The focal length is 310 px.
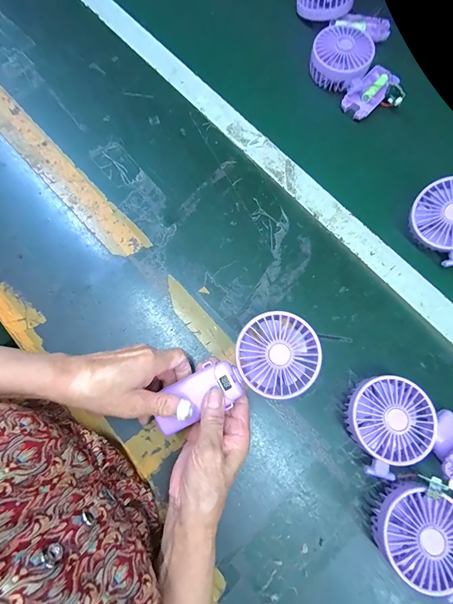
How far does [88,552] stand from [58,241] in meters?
0.35

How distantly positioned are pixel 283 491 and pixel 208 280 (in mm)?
260

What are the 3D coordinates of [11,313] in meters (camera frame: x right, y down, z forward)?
(-0.273, 0.014, 0.388)

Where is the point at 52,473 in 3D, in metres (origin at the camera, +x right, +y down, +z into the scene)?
(-0.132, 0.130, 0.232)

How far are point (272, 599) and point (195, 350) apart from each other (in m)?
0.27

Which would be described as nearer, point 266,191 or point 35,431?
point 35,431

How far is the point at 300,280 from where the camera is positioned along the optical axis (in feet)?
1.31

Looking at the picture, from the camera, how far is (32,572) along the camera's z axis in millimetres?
181

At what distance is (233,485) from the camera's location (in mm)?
339

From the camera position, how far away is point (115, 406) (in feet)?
0.90

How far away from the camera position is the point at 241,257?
409mm

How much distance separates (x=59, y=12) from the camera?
1.757ft

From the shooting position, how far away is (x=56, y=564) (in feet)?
0.63

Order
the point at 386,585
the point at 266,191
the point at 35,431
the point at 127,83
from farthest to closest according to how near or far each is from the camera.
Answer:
the point at 127,83 > the point at 266,191 > the point at 386,585 > the point at 35,431

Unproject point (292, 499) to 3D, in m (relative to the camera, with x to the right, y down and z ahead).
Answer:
(0.073, 0.217, 0.335)

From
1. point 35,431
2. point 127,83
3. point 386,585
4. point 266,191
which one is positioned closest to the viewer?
point 35,431

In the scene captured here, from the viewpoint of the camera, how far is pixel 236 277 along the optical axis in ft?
1.32

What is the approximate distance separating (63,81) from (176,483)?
59.2cm

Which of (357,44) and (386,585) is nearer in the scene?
(386,585)

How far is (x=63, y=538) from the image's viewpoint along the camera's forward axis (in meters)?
0.21

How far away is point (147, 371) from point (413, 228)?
0.37 metres

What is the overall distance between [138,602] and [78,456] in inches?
4.46

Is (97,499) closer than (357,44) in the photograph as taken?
Yes
